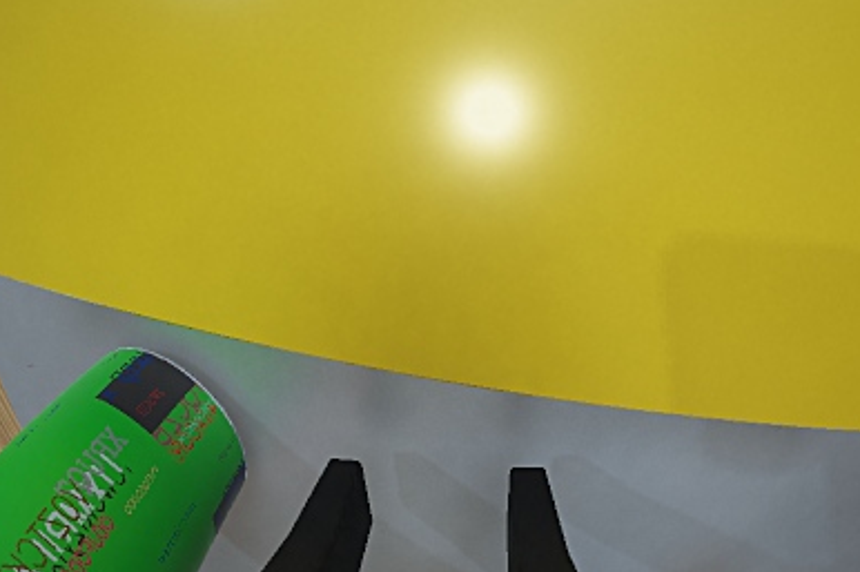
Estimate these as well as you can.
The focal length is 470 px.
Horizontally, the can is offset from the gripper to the left.
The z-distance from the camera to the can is 5.1 centimetres.
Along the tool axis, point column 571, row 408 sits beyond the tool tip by 1.6 centimetres.
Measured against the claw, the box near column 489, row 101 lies right.
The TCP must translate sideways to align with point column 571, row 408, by 3.0 centimetres right.
